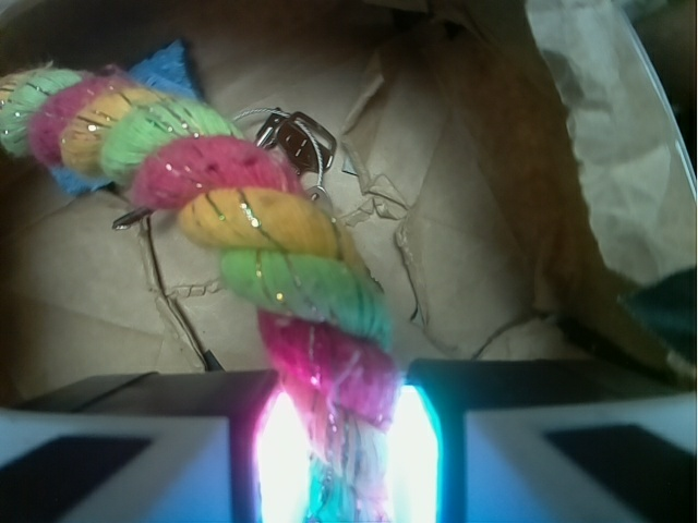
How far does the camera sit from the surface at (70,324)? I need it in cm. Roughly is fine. That's 16 centimetres.
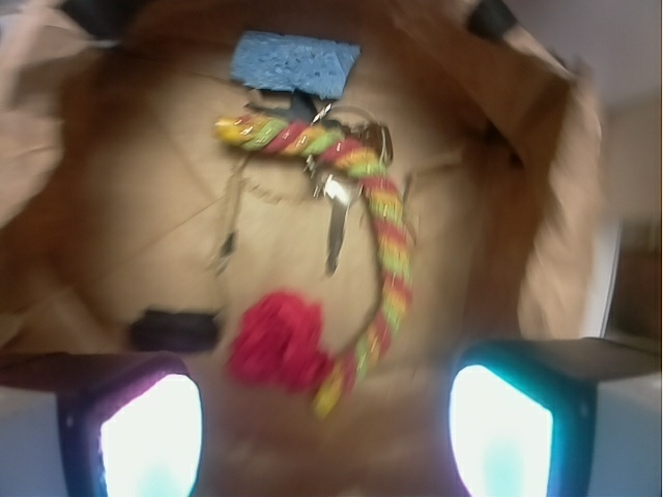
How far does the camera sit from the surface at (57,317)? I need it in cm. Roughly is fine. That's 19 centimetres.
